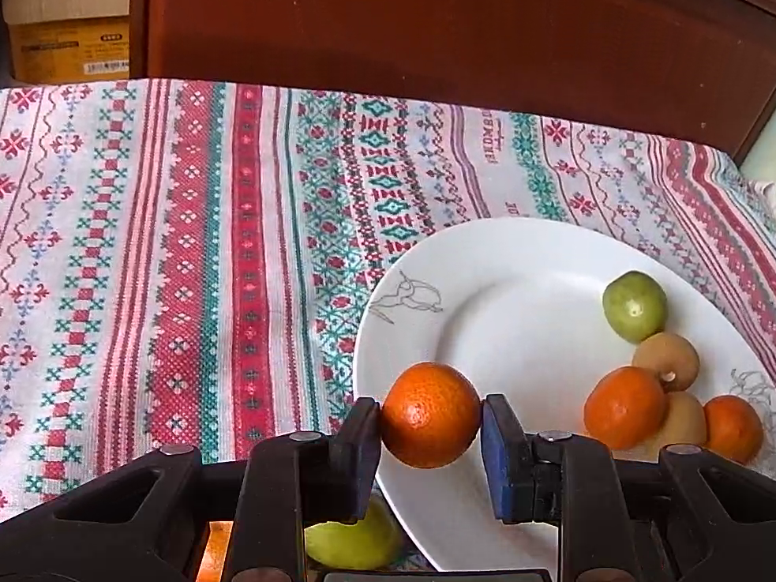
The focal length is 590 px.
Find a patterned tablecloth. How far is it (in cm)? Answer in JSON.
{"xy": [79, 276], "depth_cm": 20.8}
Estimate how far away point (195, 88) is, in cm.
27.5
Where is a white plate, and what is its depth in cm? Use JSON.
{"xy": [513, 323], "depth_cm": 24.8}
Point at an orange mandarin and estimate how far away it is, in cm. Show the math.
Pixel: (429, 415)
Edge pixels: (398, 461), (461, 373)
Size in the image = √((461 − 398)² + (461 − 373)²) = 108 px
Physical size ≈ 2.7 cm
Distance = focal length × physical size ÷ size in the image = 590 × 2.7 ÷ 108 = 14.8 cm
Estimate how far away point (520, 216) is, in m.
0.311
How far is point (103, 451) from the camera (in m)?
0.163
